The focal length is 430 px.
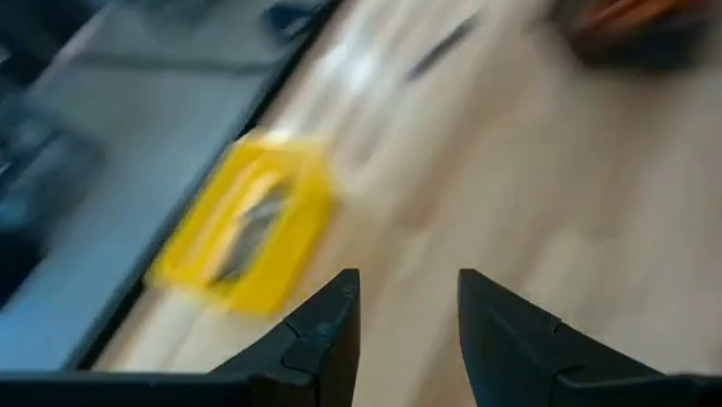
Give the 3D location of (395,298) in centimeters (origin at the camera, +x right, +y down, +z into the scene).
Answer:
(2.6, 7.0, 31.4)

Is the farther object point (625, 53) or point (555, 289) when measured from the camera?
point (625, 53)

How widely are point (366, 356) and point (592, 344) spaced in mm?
253

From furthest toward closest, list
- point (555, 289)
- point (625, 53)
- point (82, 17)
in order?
point (82, 17), point (625, 53), point (555, 289)

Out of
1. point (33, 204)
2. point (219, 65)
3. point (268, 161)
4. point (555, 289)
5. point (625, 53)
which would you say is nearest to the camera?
point (555, 289)

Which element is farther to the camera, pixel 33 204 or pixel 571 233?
pixel 33 204

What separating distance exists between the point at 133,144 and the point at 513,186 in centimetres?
288.0

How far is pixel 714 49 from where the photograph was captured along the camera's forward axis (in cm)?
29.7

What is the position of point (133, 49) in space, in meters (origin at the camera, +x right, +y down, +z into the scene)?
(-1.887, -1.280, 3.621)

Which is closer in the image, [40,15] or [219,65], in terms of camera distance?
[219,65]

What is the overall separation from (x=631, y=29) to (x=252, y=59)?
2.51 meters

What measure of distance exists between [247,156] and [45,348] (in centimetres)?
228.9

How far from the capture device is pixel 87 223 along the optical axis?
8.160ft

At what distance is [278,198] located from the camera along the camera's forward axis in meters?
0.42

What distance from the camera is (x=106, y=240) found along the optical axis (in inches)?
90.76

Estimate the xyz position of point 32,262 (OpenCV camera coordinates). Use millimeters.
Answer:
(-1911, 346, 2506)

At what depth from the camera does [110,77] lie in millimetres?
3546

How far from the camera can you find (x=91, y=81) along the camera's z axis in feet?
12.09

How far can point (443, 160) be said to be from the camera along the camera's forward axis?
1.186ft

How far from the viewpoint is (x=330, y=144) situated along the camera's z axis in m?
0.44

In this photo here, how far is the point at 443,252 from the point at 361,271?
69mm

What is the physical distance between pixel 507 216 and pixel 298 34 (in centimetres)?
38.9

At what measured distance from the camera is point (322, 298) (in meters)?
0.09
